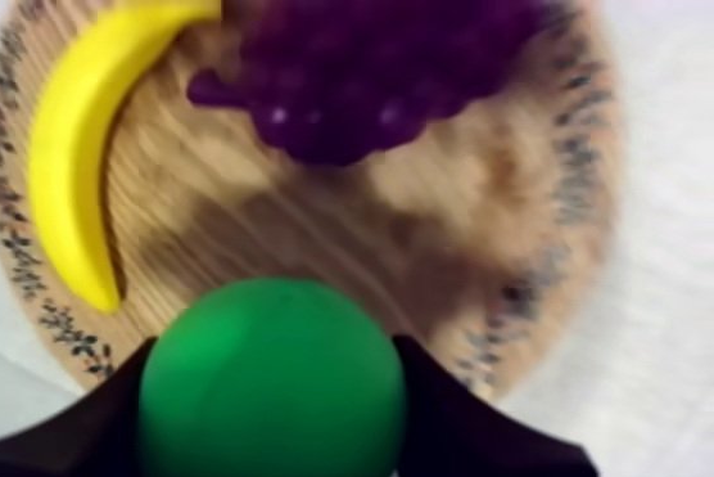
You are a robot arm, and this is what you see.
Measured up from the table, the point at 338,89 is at 49 mm.
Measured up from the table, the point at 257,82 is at 47 mm.
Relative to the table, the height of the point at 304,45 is 52 mm.
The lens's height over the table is 205 mm.
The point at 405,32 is 49 mm above the table.
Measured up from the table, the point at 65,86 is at 34 mm.
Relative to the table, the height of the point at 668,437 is 0 mm.
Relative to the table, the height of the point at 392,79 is 46 mm.
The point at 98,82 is 30 mm above the table.
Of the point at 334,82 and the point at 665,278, the point at 665,278 is lower.
